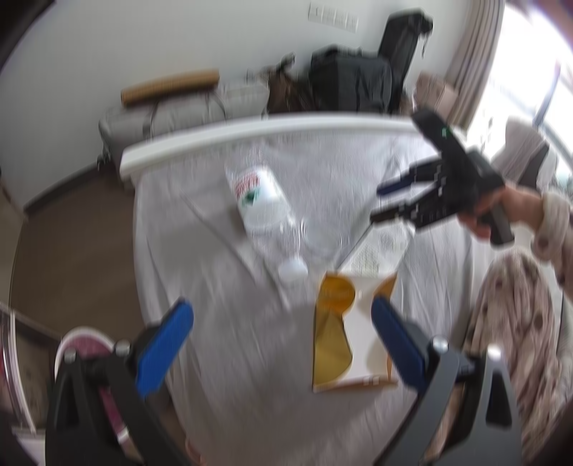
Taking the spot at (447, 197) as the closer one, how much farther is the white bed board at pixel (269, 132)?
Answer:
About 0.232 metres
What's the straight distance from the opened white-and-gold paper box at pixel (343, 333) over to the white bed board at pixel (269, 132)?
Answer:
About 0.382 metres
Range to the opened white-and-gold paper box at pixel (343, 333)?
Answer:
About 0.208 metres
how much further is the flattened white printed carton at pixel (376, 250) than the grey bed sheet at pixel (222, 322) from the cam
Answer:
About 0.079 metres
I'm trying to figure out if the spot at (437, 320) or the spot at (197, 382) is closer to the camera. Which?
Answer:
The spot at (197, 382)
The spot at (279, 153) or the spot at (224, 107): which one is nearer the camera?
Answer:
The spot at (279, 153)
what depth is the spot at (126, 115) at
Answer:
About 0.552 metres
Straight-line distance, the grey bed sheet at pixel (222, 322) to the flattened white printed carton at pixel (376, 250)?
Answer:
About 0.232 metres
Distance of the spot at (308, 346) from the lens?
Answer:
About 0.224 metres
